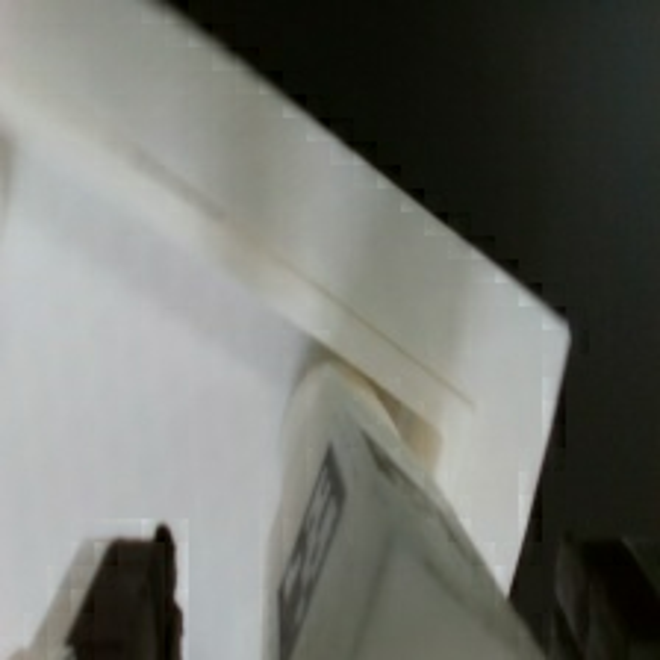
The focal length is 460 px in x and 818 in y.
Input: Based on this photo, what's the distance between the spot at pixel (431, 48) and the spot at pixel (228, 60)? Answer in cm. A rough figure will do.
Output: 6
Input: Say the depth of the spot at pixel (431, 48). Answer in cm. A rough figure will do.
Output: 14
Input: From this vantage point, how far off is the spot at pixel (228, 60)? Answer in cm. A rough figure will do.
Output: 11
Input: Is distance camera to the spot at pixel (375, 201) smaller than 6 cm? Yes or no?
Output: no
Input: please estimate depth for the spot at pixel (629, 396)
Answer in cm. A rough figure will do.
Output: 16
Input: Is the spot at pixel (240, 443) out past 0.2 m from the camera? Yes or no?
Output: no
